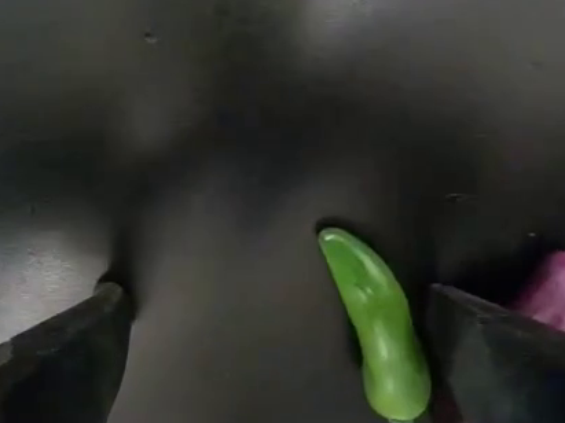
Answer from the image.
**From this vantage point, how far off is the green pepper at column 378, row 323? Answer in a sentence.**
The z-distance from the camera to the green pepper at column 378, row 323 is 0.101 m.

**Compute the depth of the surface at column 186, row 284 in camera coordinates. Answer in a sentence.**
The camera is separated from the surface at column 186, row 284 by 0.107 m.

**How far back from the lens is the surface at column 275, row 191? Answer in a sentence.**
Measured from the camera, the surface at column 275, row 191 is 0.100 m away.

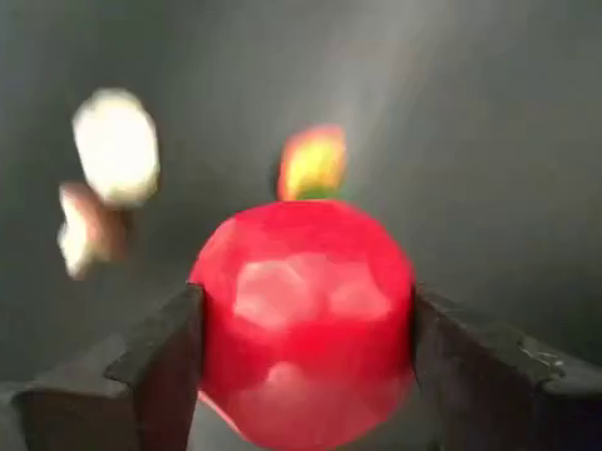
**From this vantage point, how far off is the red apple at column 302, row 318? Answer in a sentence.**
The z-distance from the camera to the red apple at column 302, row 318 is 0.094 m.

**Compute the depth of the surface at column 311, row 415 in camera coordinates. Answer in a sentence.**
The camera is separated from the surface at column 311, row 415 by 0.098 m.

**How far back from the lens is the surface at column 548, row 317? Answer in a sentence.**
Measured from the camera, the surface at column 548, row 317 is 0.273 m away.

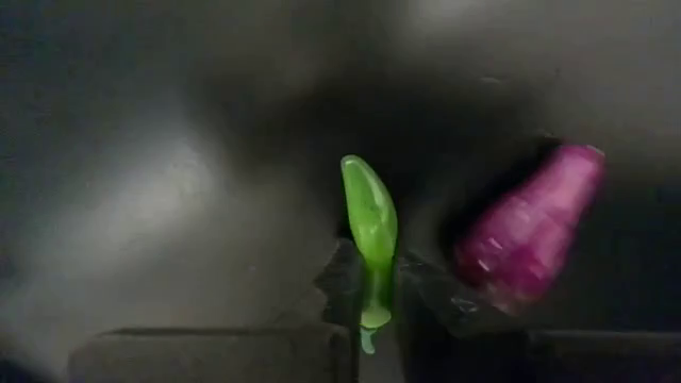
**From this vantage point, how far off is the purple vegetable at column 529, row 230? Answer in a sentence.**
The z-distance from the camera to the purple vegetable at column 529, row 230 is 0.090 m.

**Compute the depth of the surface at column 143, row 310 in camera coordinates. Answer in a sentence.**
The camera is separated from the surface at column 143, row 310 by 0.141 m.

**How far back from the lens is the surface at column 144, row 172? Answer in a sentence.**
Measured from the camera, the surface at column 144, row 172 is 0.111 m away.

